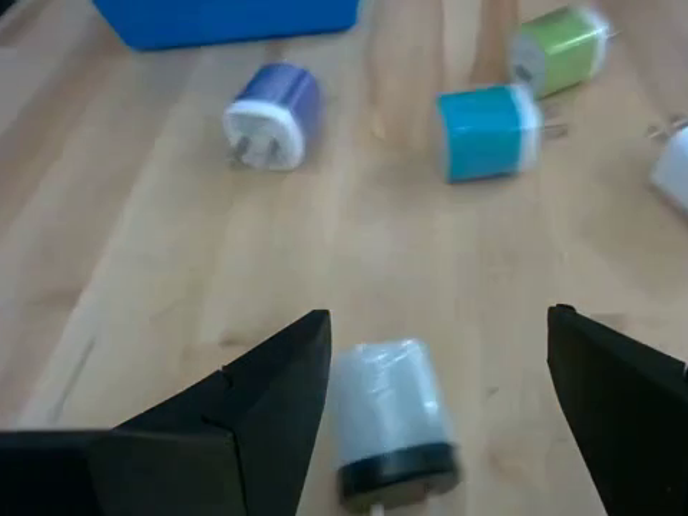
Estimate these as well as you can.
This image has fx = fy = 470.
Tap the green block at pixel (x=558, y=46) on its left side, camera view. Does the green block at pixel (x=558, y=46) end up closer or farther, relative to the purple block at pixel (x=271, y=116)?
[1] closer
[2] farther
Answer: [2] farther
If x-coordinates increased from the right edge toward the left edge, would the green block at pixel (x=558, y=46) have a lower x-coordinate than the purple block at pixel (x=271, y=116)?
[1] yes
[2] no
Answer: [1] yes
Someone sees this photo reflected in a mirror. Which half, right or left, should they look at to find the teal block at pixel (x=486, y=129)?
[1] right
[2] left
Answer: [2] left
